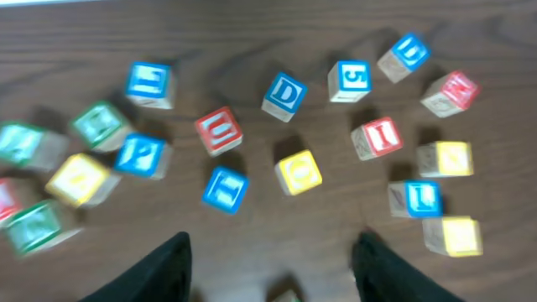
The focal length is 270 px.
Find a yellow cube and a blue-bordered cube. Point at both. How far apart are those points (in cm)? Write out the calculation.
Yellow cube: at (299, 171), depth: about 23.3 cm
Blue-bordered cube: at (224, 189), depth: about 22.1 cm
Offset across the image: about 6.4 cm
Depth offset = 23.3 - 22.1 = 1.2 cm
Total distance = sqrt(offset across the image^2 + depth offset^2) = sqrt(6.4^2 + 1.2^2) = 6.5 cm
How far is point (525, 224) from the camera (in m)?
0.283
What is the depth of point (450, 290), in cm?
26.3
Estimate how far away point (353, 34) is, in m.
0.293
